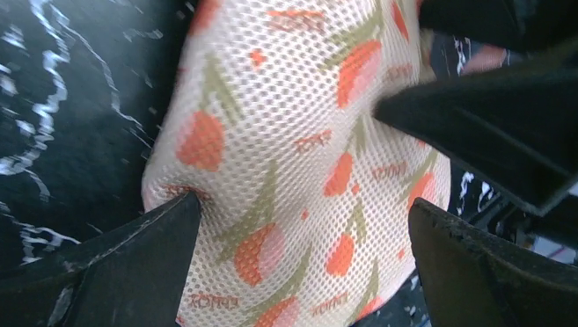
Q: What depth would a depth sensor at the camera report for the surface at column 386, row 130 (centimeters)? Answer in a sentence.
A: The depth of the surface at column 386, row 130 is 18.5 cm.
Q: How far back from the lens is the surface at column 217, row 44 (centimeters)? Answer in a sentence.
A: The surface at column 217, row 44 lies at roughly 12.7 cm from the camera.
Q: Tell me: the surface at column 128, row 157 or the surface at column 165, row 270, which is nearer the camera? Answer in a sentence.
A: Of the surface at column 128, row 157 and the surface at column 165, row 270, the one in front from the camera's view is the surface at column 165, row 270.
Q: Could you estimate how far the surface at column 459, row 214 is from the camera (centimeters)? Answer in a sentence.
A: In camera coordinates, the surface at column 459, row 214 has a depth of 34.5 cm.
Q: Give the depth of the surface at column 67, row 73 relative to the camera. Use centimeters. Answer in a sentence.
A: The depth at the surface at column 67, row 73 is 13.6 cm.
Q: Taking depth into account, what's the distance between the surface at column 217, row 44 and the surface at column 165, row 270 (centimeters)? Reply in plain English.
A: Straight-line distance, the surface at column 217, row 44 to the surface at column 165, row 270: 7.4 cm.
